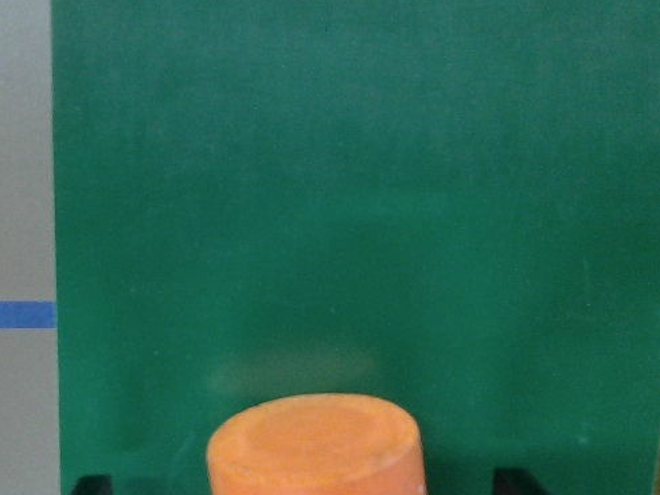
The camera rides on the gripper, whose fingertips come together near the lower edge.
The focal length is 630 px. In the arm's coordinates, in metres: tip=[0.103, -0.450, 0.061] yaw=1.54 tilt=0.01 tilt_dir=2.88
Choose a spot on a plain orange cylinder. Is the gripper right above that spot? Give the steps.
Plain orange cylinder: at (317, 476)
Going straight down, the gripper lands at: (298, 486)
Error right in the image ≈ 0.001 m
Error up in the image ≈ 0.020 m
Image right, in the arm's axes = (cos(yaw), sin(yaw)) = (cos(1.54), sin(1.54)) = (0.031, 1.000)
Image up, in the arm's axes = (-sin(yaw), cos(yaw)) = (-1.000, 0.031)
Move = error right · image right + error up · image up = 0.001 · (0.031, 1.000) + 0.020 · (-1.000, 0.031) = (-0.020, 0.002) m
New position = tip + move = (0.103, -0.450) + (-0.020, 0.002) = (0.083, -0.448) m
Length of the move = √((-0.020)² + 0.002²) = 0.02010 m
Lined up (within 0.02 m)? 0.02010 ≥ 0.02, so no
